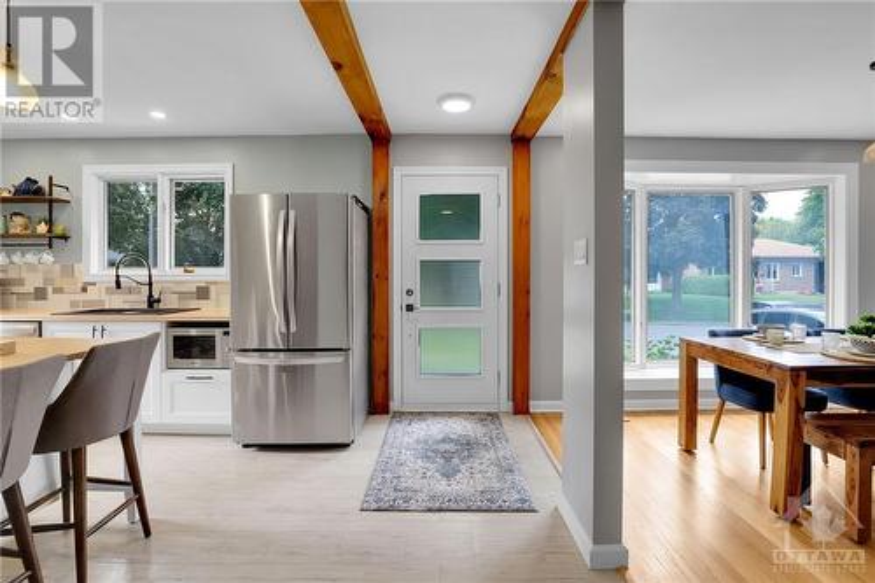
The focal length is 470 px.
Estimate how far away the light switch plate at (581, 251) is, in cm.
205.8
